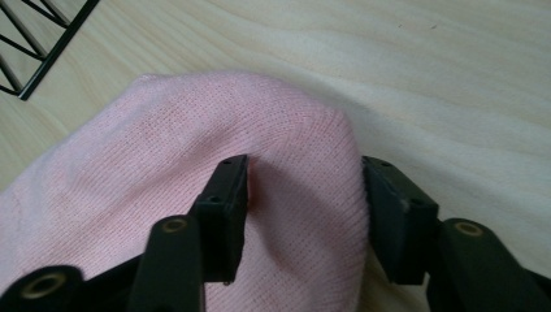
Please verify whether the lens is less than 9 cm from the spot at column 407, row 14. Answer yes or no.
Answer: No
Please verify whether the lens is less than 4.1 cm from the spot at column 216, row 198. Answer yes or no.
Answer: No
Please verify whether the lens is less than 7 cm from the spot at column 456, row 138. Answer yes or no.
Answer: No
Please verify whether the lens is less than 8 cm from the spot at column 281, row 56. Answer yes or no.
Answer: No
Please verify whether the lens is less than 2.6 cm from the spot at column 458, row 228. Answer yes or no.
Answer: No
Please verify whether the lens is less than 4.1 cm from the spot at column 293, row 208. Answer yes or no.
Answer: No
